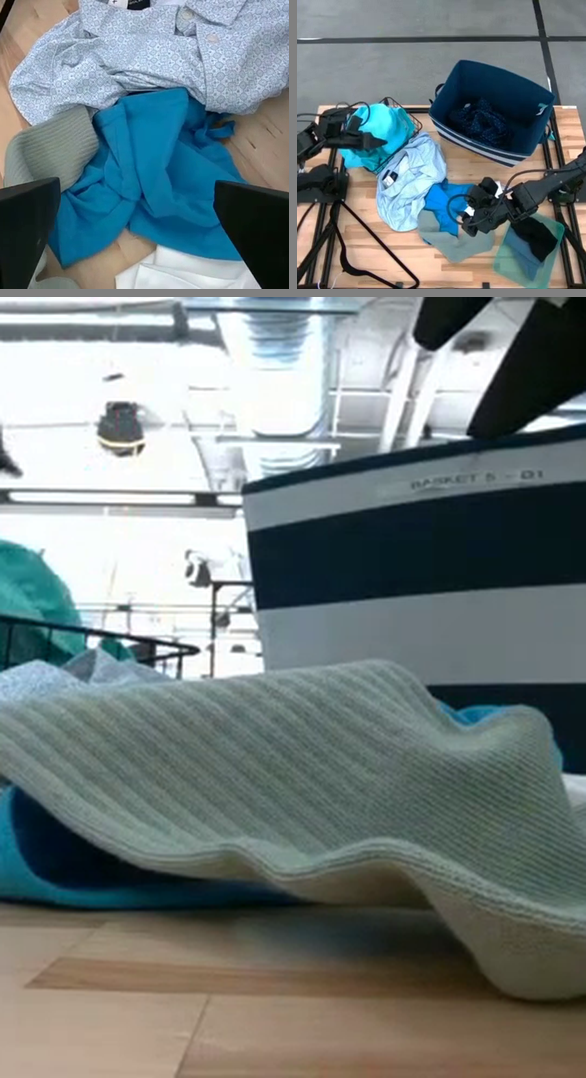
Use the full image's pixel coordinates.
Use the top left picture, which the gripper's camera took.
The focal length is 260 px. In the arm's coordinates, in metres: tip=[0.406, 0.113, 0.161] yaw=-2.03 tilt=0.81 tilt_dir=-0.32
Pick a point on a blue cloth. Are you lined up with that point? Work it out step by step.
Blue cloth: at (153, 169)
Going straight down, the gripper lands at: (147, 235)
Offset right in the picture ≈ 0.009 m
Offset up in the picture ≈ 0.052 m
Picture right, in the arm's axes = (cos(yaw), sin(yaw)) = (cos(-2.03), sin(-2.03)) = (-0.443, -0.896)
Picture up, in the arm's axes = (-sin(yaw), cos(yaw)) = (0.896, -0.443)
Move = offset right × picture right + offset up × picture up = 0.009 × (-0.443, -0.896) + 0.052 × (0.896, -0.443) = (0.043, -0.031) m
Goal = tip + move = (0.406, 0.113) + (0.043, -0.031) = (0.449, 0.082) m
Distance to move = √(0.043² + (-0.031)²) = 0.053 m
Lined up (within 0.02 m)? 0.053 ≥ 0.02, so no
